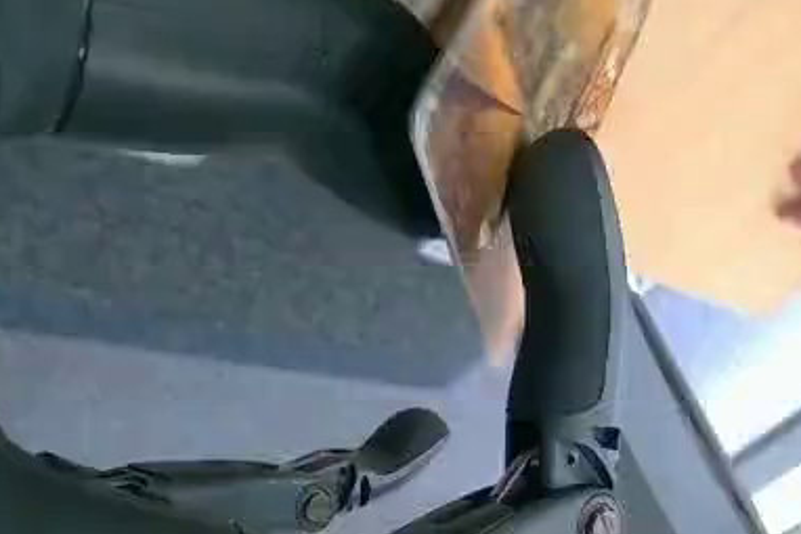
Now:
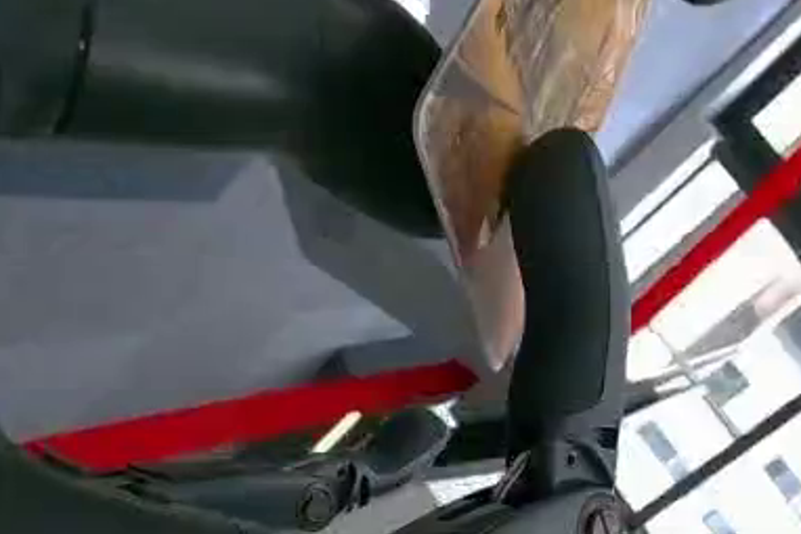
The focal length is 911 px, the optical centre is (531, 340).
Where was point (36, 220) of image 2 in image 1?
[286, 388]
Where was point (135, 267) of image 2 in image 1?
[358, 436]
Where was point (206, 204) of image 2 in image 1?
[434, 389]
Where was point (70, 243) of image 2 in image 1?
[308, 410]
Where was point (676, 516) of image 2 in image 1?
out of view
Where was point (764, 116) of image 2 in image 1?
out of view
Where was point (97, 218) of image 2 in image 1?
[337, 392]
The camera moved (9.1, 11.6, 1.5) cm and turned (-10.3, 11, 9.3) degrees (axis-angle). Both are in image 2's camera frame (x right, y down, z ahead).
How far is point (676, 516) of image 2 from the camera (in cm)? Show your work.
Match in image 1: out of view, so can't triangulate
Depth ~ 386.3 cm
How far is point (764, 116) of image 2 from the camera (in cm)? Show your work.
Match in image 1: out of view, so can't triangulate
Depth ~ 348.8 cm
